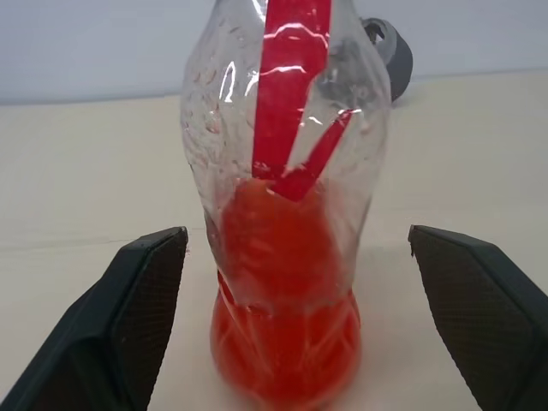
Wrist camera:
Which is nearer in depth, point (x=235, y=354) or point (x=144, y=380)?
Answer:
point (x=144, y=380)
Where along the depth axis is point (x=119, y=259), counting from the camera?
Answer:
around 72 millimeters
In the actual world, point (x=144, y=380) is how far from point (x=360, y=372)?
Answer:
around 85 millimeters
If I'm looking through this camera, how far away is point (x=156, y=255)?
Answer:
around 76 millimeters
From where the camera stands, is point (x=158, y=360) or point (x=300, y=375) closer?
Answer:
point (x=158, y=360)
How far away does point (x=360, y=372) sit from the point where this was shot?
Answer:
around 124 millimeters
